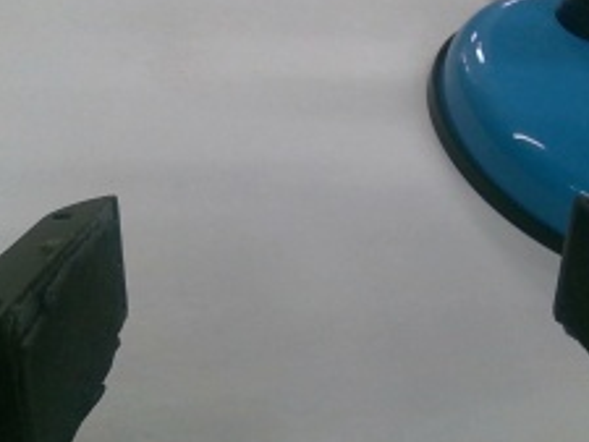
depth of point (537,71) = 20.9 cm.
depth at point (137,320) = 14.7 cm.
point (126,3) distance from viewpoint = 22.7 cm.
point (43,155) camera range = 17.3 cm.
closer to camera (point (247,43) vs point (284,330)) = Point (284,330).
